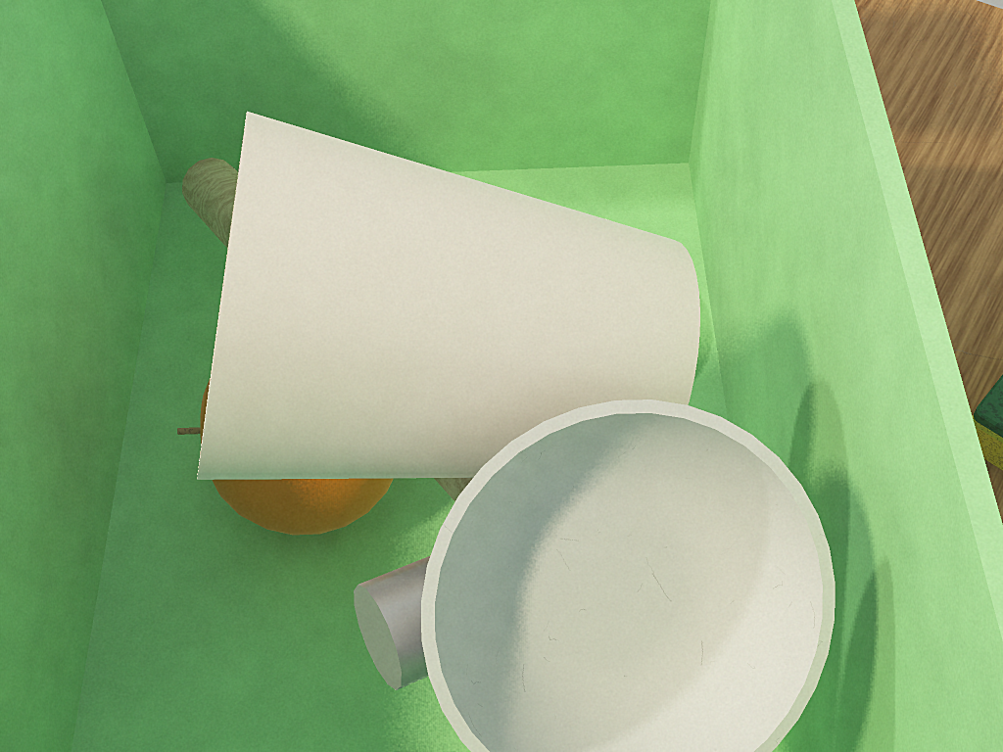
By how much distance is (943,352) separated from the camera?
26.7 centimetres

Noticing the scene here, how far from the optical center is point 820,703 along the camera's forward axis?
0.37 meters

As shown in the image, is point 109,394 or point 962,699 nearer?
point 962,699

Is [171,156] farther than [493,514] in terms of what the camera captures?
Yes

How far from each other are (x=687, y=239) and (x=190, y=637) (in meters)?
0.28

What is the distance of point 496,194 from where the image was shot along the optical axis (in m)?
0.31

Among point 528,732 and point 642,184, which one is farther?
point 642,184

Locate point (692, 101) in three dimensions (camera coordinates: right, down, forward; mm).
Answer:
(85, -123, 563)

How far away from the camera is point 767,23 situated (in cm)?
41.0

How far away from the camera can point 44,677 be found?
421mm

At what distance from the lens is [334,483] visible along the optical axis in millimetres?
438

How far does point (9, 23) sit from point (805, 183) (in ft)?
0.86

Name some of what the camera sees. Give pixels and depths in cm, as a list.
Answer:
- bowl (629, 589): 30.5 cm

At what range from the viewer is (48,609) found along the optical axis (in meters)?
0.43

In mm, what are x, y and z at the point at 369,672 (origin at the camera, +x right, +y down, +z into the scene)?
(-48, 108, 457)

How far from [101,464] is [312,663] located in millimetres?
115

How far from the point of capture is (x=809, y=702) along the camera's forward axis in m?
0.39

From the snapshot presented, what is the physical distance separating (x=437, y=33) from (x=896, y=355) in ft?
0.99
